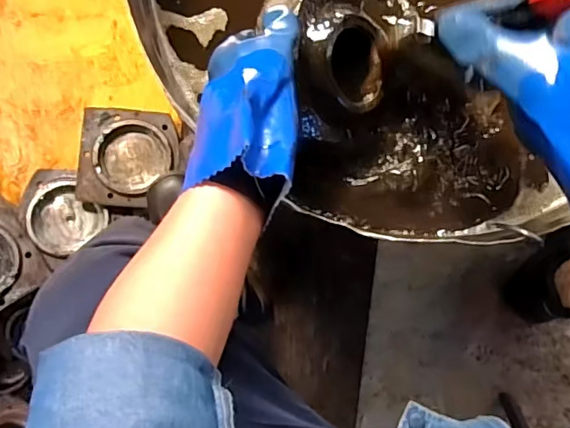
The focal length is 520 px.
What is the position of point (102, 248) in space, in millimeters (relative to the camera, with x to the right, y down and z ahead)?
(-145, 27, 428)

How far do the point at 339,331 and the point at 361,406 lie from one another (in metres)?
0.131

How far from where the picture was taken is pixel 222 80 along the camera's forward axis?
0.407 meters

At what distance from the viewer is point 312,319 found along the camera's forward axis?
2.868 ft

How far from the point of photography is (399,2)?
52.2 centimetres

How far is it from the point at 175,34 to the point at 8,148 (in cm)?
56.1

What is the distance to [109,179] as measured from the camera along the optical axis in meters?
0.870

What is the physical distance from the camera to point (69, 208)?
877 mm

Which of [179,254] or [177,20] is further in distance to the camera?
[177,20]

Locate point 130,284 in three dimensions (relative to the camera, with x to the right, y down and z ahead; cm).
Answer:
(-9.9, 4.5, 34.3)

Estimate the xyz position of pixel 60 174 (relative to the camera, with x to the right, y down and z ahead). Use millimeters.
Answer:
(-369, -66, 882)

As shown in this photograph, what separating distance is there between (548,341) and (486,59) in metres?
0.633

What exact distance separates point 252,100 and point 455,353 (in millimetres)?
653

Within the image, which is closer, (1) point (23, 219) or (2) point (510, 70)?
(2) point (510, 70)

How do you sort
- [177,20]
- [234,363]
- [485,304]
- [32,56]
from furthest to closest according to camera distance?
1. [32,56]
2. [485,304]
3. [177,20]
4. [234,363]

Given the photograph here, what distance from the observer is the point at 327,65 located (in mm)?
479

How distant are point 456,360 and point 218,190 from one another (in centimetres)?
64.5

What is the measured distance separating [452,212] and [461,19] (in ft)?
0.724

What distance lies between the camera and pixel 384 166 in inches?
21.59

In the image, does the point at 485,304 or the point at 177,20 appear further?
the point at 485,304

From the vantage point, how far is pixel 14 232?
846mm

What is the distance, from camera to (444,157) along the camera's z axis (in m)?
0.532

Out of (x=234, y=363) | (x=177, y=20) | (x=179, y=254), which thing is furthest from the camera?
(x=177, y=20)
